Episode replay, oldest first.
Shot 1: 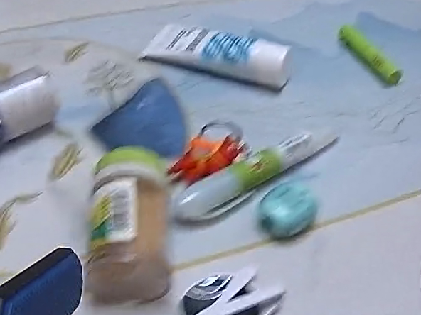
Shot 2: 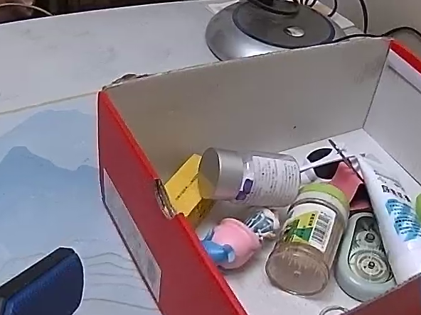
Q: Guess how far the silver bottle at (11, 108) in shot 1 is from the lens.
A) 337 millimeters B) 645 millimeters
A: A)
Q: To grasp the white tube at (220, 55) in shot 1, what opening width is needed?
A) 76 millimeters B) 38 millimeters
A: B)
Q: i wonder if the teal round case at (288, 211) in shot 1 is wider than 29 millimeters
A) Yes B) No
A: A)
